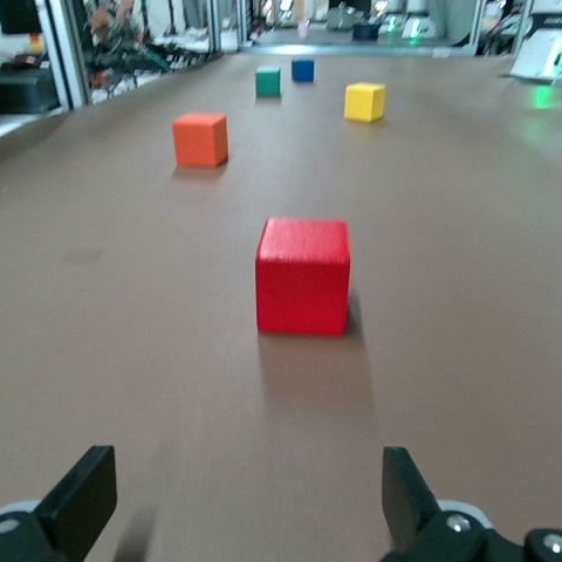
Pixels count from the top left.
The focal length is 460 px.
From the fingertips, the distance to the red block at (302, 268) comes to 0.101 metres.
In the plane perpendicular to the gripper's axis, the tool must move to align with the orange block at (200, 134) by 0.077 metres to the left and 0.200 metres up.
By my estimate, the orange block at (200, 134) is 0.502 metres from the camera.
